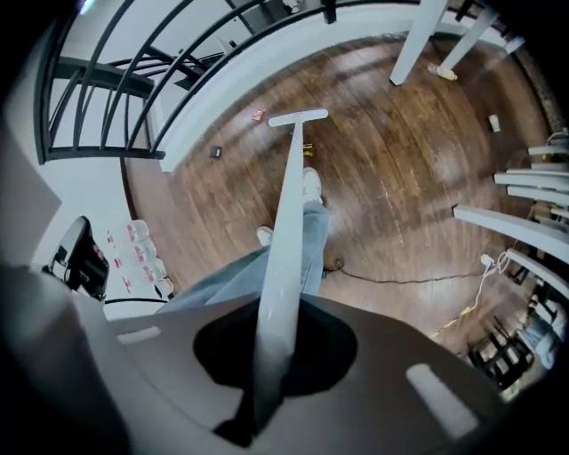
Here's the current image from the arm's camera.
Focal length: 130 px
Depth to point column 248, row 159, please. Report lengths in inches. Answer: 27.0 in
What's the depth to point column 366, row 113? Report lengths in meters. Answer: 0.458 m
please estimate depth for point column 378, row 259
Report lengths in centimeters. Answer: 60.0 cm
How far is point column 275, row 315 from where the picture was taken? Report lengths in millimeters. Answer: 77 mm
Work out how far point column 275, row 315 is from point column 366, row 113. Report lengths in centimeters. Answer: 80.6 cm
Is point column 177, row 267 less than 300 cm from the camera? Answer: Yes
